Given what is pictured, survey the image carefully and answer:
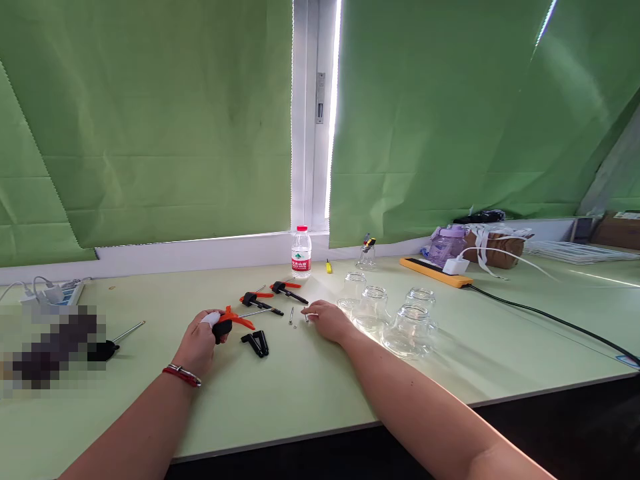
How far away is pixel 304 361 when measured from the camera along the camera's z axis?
1.197 ft

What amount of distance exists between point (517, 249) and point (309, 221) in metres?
0.745

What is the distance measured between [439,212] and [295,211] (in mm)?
624

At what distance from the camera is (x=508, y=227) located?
92.6 centimetres

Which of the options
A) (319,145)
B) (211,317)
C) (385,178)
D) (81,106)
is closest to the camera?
(211,317)

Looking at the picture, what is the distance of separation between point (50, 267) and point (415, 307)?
1.098m

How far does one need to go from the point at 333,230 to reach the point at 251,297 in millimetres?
469

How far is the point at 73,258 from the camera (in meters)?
0.561

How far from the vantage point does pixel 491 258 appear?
2.968 feet

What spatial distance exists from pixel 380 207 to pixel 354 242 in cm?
20.4

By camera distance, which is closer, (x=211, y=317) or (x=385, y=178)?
(x=211, y=317)

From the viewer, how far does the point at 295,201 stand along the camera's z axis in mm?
846

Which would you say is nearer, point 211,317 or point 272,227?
point 211,317

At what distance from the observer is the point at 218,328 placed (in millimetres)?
345

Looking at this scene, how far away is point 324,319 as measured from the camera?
0.425 m

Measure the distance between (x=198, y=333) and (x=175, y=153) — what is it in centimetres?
64.1

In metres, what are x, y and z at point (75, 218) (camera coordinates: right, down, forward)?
(-0.728, -0.087, 0.499)

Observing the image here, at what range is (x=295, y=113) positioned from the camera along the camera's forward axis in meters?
0.702

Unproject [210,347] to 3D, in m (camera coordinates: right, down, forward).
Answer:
(-0.166, 0.218, 0.297)

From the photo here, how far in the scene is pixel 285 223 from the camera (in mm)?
785

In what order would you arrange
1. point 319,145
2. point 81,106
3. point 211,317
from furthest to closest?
point 319,145
point 81,106
point 211,317

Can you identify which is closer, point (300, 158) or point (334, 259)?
point (300, 158)

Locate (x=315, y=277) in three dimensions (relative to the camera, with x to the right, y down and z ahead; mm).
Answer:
(-21, 168, 730)
